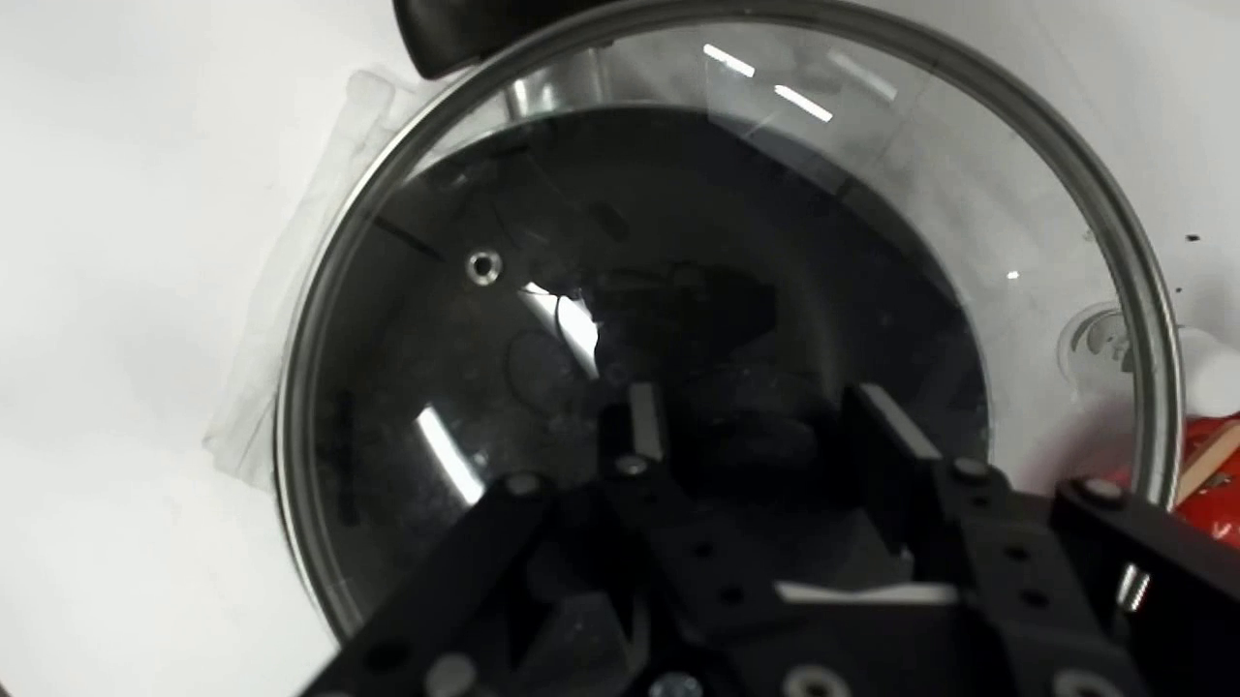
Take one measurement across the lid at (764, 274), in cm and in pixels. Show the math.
True size: about 22.8 cm
Opposite edges: (291, 349), (1133, 216)
Size in pixels = sqrt((1133 - 291)^2 + (349 - 216)^2) = 852 px
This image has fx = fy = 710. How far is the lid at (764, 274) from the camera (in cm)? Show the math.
Distance = focal length * true size / size in pixels = 710 * 22.8 / 852 = 19.0 cm
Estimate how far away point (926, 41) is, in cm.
18.5
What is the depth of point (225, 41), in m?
0.295
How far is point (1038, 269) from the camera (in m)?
0.330
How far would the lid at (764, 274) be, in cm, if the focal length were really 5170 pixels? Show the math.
Distance = focal length * true size / size in pixels = 5170 * 22.8 / 852 = 138.4 cm
